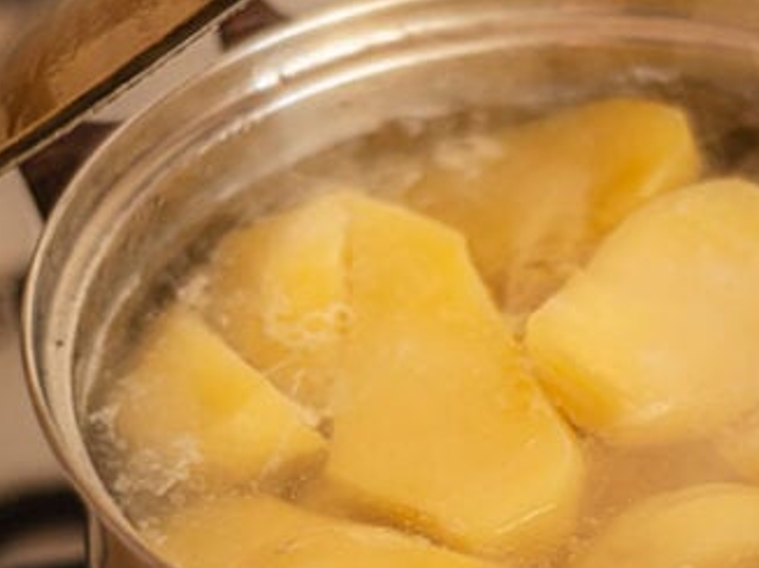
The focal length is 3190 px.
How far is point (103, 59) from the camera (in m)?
0.497
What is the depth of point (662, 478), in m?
0.556
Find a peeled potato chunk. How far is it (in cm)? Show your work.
Position in the image: (444, 397)
Endpoints: (360, 202), (509, 555)
Span in the image = sqrt((509 - 360)**2 + (555 - 202)**2) = 383 px
Physical span ~ 6.6 cm
Distance = focal length * physical span / span in the image = 3190 * 6.6 / 383 = 55.0 cm
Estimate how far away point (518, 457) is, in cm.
54.2
